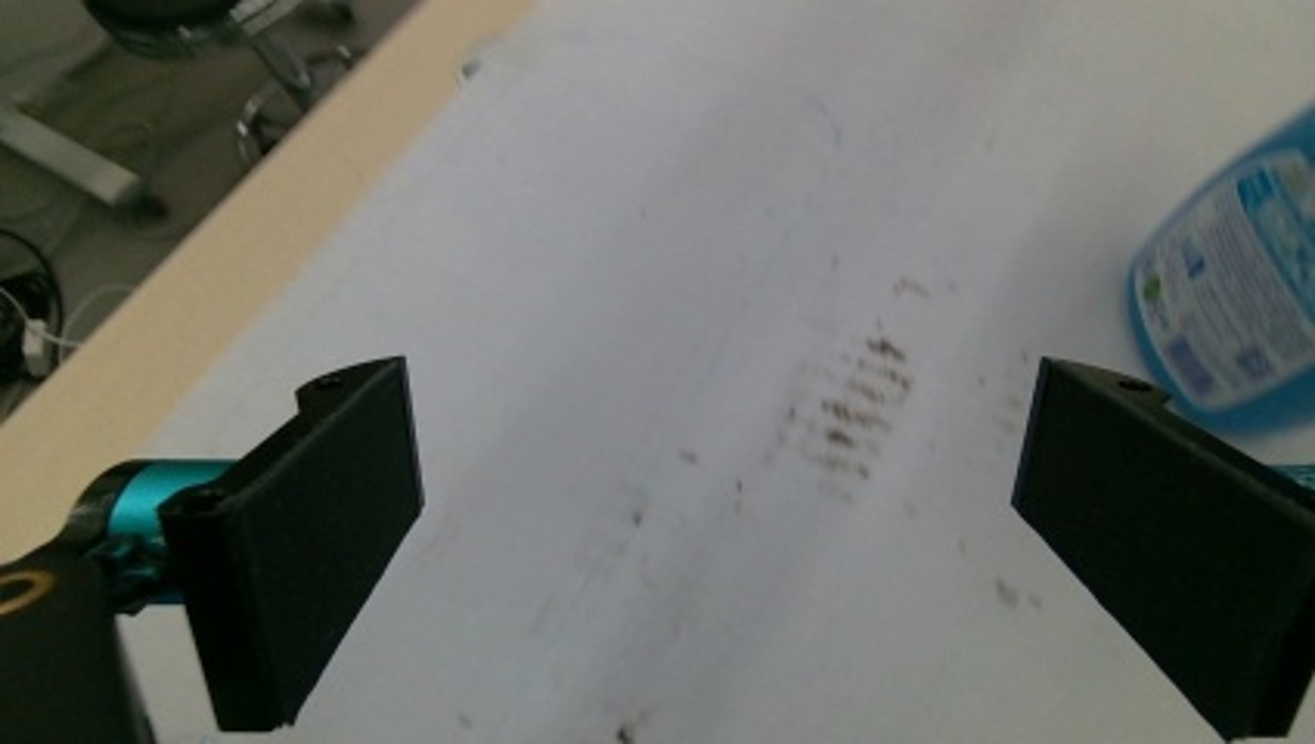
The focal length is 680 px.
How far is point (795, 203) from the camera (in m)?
0.321
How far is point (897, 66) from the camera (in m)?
0.352
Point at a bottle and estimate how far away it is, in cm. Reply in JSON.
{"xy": [1220, 274], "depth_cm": 23.2}
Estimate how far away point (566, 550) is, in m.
0.261
